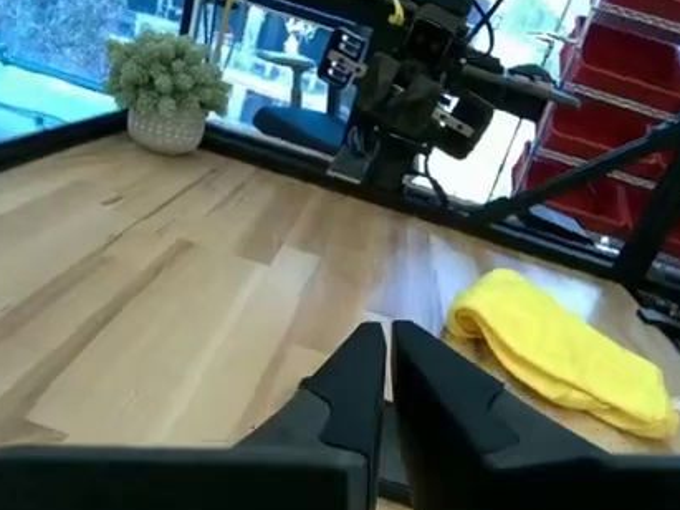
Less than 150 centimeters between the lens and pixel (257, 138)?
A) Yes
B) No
A
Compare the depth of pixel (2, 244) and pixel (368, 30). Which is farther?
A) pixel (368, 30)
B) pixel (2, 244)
A
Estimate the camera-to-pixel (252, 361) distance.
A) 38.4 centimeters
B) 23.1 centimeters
A
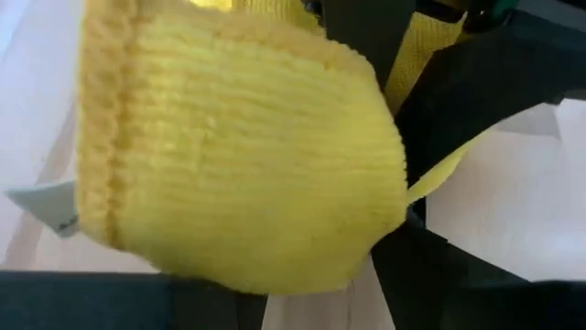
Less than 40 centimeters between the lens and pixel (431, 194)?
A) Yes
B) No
A
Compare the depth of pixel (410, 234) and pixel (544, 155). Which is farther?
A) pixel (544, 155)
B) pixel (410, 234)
A
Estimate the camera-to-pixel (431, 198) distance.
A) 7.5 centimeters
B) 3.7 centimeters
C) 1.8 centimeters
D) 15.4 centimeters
D
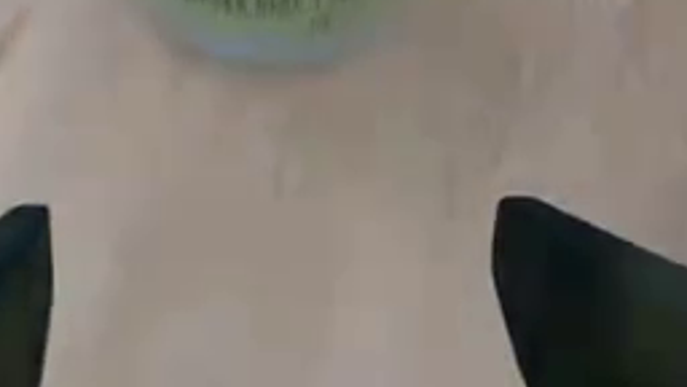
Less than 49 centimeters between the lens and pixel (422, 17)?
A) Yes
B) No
A
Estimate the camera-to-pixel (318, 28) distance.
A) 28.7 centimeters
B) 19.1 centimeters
B
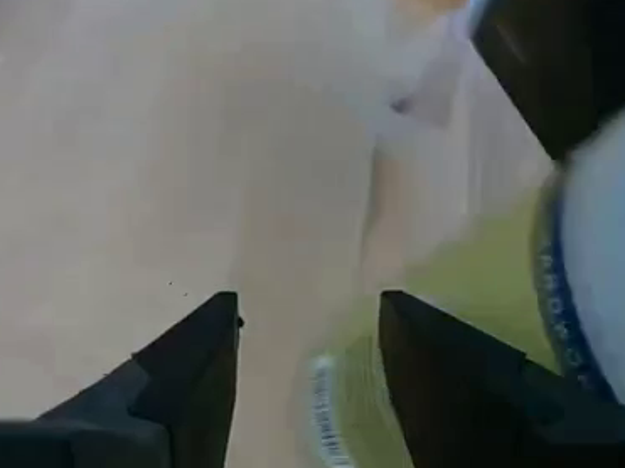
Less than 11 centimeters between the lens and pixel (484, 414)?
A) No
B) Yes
B
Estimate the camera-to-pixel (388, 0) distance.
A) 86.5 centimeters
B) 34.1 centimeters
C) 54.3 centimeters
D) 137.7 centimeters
B
